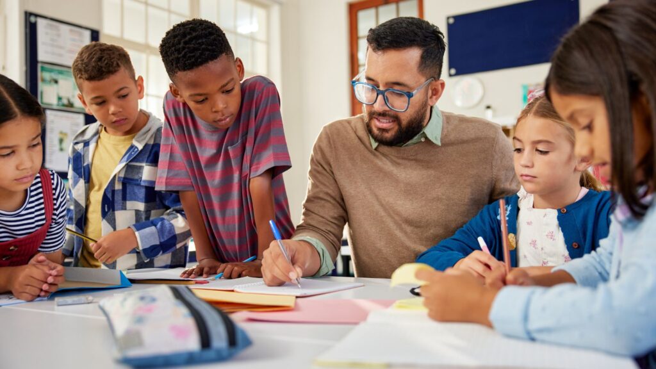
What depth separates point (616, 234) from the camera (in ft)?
2.43

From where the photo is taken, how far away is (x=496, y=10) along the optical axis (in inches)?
203

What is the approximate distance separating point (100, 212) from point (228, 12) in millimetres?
4089

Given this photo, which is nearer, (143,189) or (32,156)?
(32,156)

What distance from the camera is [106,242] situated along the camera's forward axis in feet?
4.90

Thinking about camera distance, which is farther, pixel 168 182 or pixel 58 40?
pixel 58 40

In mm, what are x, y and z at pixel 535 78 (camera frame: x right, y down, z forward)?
(1858, -951, 4977)

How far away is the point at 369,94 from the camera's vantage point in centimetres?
154

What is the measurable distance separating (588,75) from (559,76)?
5 centimetres

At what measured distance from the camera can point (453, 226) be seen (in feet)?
5.16

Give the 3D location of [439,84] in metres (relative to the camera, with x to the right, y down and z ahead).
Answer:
(0.33, -0.29, 1.64)

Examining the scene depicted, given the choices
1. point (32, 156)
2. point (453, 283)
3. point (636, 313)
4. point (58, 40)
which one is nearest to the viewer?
point (636, 313)

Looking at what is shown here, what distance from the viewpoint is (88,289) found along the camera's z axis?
4.04 feet

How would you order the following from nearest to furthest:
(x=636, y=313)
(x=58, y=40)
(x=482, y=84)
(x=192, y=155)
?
(x=636, y=313) → (x=192, y=155) → (x=58, y=40) → (x=482, y=84)

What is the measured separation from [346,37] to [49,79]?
324 cm

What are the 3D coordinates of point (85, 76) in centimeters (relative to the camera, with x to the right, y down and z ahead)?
(-80, -36, 184)

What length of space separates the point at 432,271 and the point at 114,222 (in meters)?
1.39

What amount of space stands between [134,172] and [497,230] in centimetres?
117

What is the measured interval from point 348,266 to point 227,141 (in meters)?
2.32

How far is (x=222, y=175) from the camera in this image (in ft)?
5.21

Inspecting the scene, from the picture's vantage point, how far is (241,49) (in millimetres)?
5727

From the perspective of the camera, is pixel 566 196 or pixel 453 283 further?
pixel 566 196

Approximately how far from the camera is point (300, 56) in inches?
246
